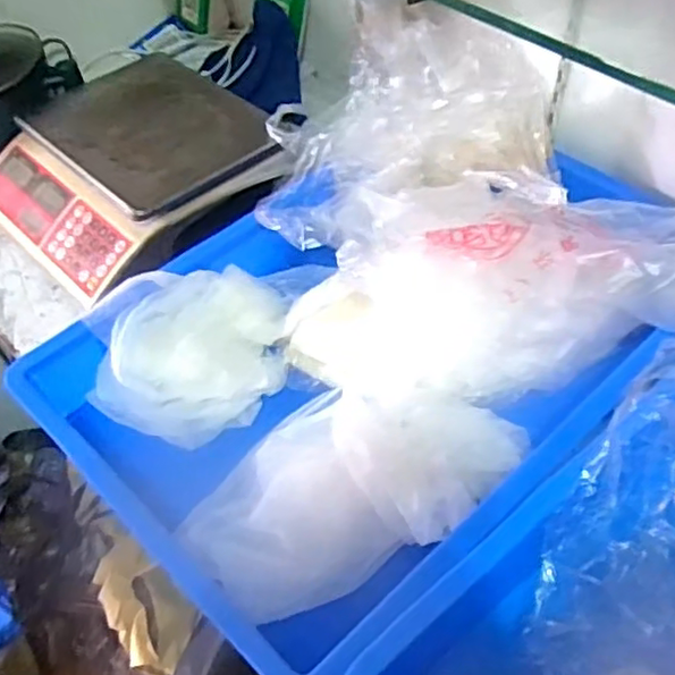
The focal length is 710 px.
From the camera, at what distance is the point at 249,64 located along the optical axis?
101.5 centimetres

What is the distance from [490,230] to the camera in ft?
2.050

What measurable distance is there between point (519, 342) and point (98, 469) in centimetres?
37.8

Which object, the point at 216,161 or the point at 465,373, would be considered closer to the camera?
the point at 465,373

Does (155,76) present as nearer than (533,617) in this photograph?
No

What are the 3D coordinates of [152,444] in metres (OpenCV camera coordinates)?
(-0.170, 0.099, 0.657)

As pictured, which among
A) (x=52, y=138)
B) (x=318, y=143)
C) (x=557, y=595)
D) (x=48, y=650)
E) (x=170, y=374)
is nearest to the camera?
(x=557, y=595)

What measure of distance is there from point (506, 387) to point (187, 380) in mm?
299

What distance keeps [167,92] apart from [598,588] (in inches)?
27.49

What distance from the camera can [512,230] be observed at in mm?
621

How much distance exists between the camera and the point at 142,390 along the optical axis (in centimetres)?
66.4

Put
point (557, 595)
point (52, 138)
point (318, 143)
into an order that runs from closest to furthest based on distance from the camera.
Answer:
1. point (557, 595)
2. point (318, 143)
3. point (52, 138)

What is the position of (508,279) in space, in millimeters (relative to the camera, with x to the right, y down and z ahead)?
(151, -50, 630)

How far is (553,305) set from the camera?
0.622 metres

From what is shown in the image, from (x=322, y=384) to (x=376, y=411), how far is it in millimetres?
109

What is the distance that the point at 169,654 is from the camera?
2.529 feet

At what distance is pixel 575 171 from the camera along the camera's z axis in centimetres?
76.5

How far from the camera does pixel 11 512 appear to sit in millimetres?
1249

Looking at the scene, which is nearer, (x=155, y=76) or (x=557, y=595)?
(x=557, y=595)

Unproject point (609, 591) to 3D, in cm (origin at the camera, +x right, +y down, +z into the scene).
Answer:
(20.2, 18.8, 51.3)

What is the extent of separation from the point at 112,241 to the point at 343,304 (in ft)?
0.890

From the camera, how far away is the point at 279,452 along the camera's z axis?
608 millimetres

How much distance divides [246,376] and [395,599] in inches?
10.58
